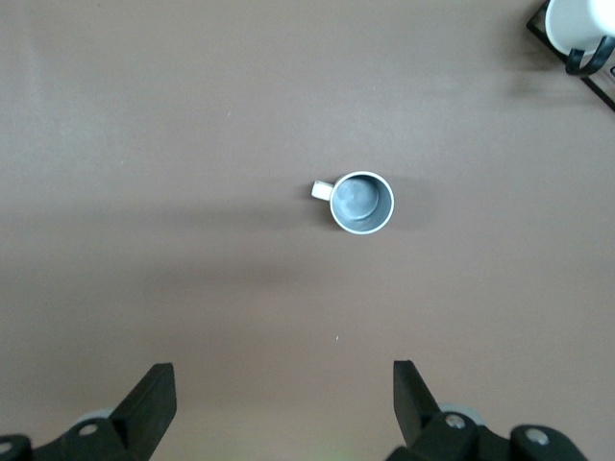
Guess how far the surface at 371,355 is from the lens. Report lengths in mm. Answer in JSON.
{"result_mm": 625}
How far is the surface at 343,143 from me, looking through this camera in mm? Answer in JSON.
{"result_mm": 558}
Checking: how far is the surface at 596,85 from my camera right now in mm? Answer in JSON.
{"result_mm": 525}
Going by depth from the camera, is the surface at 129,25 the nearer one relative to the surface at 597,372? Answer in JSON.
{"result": true}
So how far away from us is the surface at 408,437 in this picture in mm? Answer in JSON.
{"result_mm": 126}
